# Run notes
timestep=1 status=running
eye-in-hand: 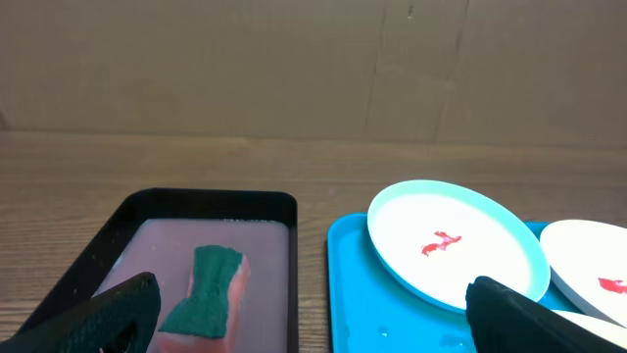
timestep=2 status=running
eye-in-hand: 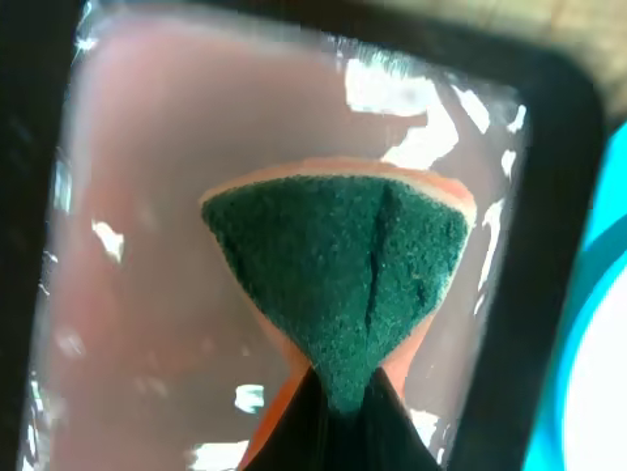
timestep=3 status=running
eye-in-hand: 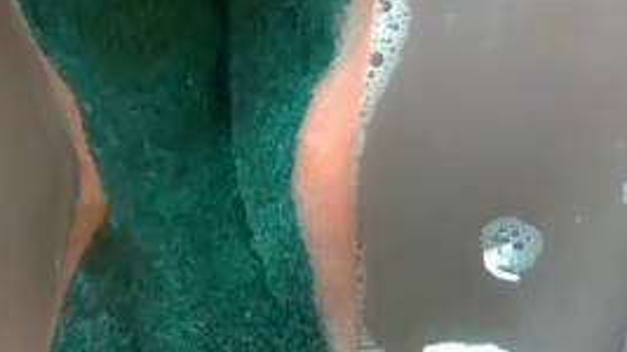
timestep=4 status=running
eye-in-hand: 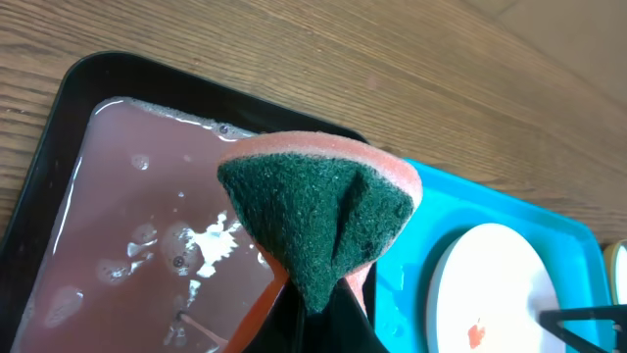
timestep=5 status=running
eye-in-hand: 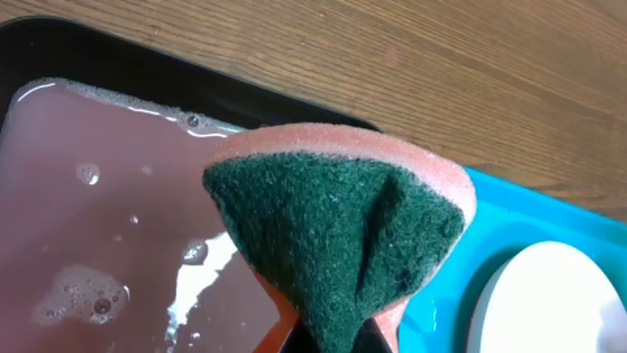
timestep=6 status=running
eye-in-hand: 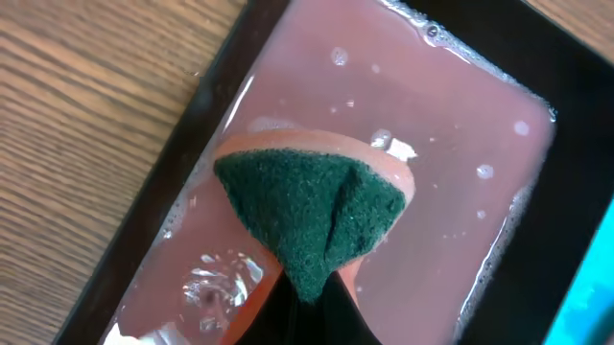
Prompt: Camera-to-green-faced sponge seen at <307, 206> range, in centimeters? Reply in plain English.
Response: About 7.9cm from the camera.

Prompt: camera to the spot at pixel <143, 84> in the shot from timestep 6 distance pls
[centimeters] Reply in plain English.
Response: I'd estimate 15.4cm.

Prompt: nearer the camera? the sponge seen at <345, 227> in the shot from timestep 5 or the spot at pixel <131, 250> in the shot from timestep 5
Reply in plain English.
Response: The sponge seen at <345, 227> in the shot from timestep 5 is closer.

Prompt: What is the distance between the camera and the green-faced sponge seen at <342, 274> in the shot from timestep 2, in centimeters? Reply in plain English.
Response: It's about 8.5cm away.

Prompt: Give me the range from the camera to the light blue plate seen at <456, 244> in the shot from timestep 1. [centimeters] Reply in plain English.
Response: The camera is 35.1cm from the light blue plate seen at <456, 244> in the shot from timestep 1.

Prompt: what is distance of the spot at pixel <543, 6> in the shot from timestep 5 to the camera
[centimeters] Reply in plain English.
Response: 44.2cm from the camera.

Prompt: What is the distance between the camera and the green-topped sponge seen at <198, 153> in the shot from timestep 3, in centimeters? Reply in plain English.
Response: Roughly 9.7cm from the viewpoint.

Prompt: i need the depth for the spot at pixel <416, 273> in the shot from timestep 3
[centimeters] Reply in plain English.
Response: 13.4cm.

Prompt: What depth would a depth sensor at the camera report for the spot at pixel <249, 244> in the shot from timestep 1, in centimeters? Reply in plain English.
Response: Looks like 34.6cm.

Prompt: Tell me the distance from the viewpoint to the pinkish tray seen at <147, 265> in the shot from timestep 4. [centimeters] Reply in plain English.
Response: I'd estimate 17.8cm.

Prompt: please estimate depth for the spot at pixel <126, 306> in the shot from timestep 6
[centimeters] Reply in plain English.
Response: About 15.1cm.

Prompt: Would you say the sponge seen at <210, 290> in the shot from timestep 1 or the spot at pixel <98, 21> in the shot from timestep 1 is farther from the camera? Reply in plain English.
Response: The spot at pixel <98, 21> in the shot from timestep 1.

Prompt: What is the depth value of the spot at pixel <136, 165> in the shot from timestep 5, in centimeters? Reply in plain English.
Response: Somewhere near 20.2cm.

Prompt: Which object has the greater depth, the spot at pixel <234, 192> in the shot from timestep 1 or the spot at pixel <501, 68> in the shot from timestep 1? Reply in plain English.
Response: the spot at pixel <501, 68> in the shot from timestep 1

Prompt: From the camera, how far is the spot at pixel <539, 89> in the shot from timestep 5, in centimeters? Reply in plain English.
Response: About 39.8cm.

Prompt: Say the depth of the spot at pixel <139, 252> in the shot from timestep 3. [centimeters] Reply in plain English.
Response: About 10.3cm.

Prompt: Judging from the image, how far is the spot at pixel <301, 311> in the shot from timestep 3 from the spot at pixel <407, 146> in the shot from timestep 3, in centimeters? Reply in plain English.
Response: 3.5cm

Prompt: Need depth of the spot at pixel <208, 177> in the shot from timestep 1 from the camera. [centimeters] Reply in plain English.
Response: 46.8cm from the camera.

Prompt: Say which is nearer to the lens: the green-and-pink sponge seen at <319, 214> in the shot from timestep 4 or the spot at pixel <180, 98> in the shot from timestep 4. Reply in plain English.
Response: The green-and-pink sponge seen at <319, 214> in the shot from timestep 4 is the nearer one.

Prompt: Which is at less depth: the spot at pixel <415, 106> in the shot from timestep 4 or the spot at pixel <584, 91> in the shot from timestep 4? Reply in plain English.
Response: The spot at pixel <415, 106> in the shot from timestep 4, it seems.

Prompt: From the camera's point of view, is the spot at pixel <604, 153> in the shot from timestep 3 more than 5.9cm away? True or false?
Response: True

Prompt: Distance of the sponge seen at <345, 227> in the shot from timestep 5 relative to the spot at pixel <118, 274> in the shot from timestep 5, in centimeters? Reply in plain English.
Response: Estimated: 14.7cm.

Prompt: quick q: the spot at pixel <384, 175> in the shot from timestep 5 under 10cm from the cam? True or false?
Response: True

